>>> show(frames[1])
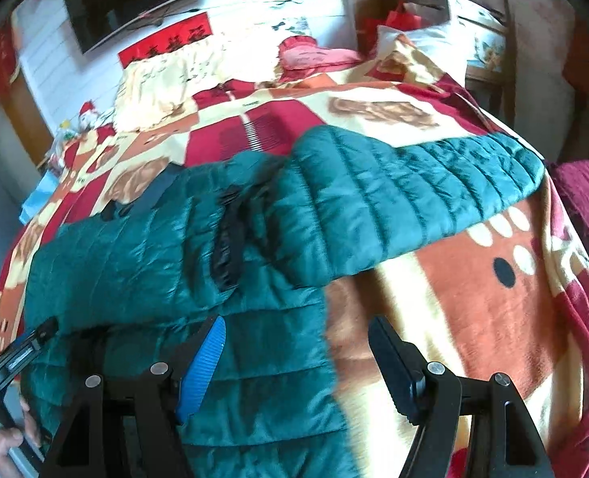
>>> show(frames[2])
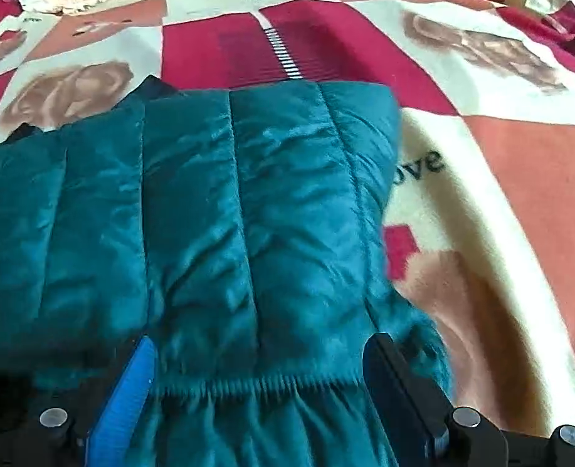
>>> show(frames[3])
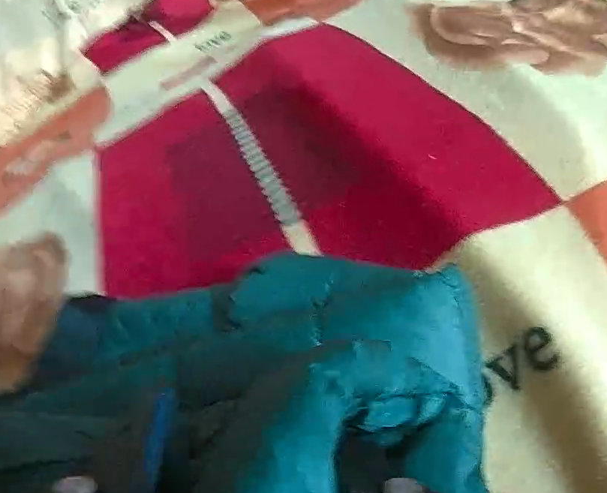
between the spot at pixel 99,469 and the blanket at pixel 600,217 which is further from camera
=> The blanket at pixel 600,217.
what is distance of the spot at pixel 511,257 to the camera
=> 19.4 cm.
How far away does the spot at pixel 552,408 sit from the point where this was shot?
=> 15.3 cm.
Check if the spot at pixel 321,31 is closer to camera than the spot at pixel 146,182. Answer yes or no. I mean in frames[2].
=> No.
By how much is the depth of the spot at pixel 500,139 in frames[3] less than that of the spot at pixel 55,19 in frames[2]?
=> 44.4 cm.
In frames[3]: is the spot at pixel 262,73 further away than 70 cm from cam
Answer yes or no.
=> No.
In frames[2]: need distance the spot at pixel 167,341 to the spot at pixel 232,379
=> 3.3 cm.
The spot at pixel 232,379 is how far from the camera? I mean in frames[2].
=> 15.5 cm.
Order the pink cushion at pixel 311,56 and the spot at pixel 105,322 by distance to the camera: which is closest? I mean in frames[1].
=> The spot at pixel 105,322.
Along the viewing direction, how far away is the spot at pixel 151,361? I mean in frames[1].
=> 15.7 cm.
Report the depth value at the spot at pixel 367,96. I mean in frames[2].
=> 22.6 cm.
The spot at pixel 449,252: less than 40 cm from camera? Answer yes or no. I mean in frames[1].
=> Yes.
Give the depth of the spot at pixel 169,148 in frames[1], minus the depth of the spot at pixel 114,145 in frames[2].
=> 30.1 cm.
